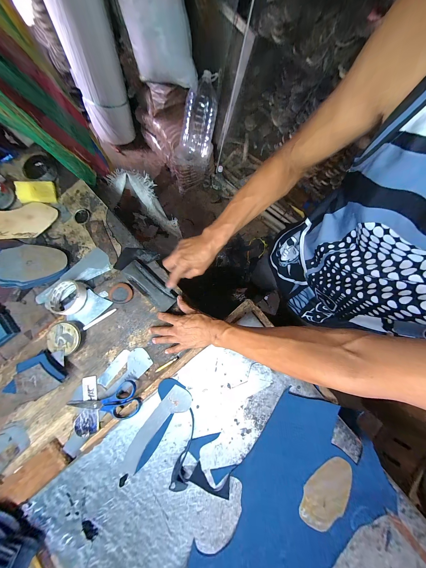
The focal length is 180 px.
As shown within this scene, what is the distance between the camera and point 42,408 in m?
0.416

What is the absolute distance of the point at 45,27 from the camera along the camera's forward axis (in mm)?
1180

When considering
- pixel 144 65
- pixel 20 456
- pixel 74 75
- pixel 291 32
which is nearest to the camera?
pixel 20 456

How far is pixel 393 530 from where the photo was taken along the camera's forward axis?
0.377m

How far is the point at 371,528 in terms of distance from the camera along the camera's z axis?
0.379 m

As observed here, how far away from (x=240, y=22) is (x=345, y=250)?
132.3cm

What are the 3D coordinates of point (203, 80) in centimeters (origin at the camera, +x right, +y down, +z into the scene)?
(-5.3, -115.0, 101.0)

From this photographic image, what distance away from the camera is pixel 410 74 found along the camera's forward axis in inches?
5.90

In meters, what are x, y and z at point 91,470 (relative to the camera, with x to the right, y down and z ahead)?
(-0.262, 0.401, 0.384)

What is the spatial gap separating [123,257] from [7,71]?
436 millimetres

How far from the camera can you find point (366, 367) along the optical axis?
188mm

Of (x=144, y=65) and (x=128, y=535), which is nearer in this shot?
(x=128, y=535)

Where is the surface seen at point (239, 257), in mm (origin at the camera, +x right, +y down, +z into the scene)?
(213, -213, 1425)

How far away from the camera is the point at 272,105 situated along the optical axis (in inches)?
41.50

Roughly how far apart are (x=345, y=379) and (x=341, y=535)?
1.582ft

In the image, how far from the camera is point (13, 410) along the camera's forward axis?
16.26 inches

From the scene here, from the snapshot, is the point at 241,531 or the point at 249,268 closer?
the point at 241,531

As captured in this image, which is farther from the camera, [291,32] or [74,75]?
[74,75]

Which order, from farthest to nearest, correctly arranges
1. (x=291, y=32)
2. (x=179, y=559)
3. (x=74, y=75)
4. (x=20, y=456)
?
1. (x=74, y=75)
2. (x=291, y=32)
3. (x=20, y=456)
4. (x=179, y=559)

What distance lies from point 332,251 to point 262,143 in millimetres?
1333

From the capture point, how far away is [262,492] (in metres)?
0.389

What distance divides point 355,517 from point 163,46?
1.939 metres

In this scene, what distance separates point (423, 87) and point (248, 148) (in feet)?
4.722
